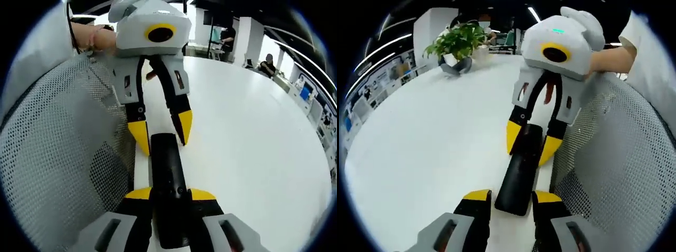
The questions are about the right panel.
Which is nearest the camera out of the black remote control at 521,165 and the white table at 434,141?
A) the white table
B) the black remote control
B
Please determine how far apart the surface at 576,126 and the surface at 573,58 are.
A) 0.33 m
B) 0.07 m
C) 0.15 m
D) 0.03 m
C
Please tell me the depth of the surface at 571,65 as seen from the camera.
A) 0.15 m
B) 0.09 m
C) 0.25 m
B
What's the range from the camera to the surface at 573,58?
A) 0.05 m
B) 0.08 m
B
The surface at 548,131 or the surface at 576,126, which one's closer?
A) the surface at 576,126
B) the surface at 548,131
B
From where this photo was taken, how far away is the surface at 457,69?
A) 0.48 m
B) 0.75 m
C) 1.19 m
A
